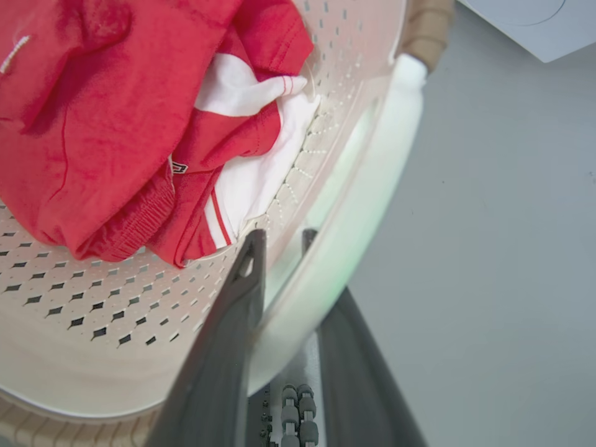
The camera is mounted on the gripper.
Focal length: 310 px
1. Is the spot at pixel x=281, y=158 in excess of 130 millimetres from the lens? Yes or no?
Yes
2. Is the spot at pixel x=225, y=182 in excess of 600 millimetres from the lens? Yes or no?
No
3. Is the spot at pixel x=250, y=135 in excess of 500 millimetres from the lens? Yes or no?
No
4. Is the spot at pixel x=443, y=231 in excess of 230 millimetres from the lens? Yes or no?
Yes
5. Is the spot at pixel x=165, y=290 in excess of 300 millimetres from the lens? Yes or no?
No
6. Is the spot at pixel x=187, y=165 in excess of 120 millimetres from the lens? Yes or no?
Yes
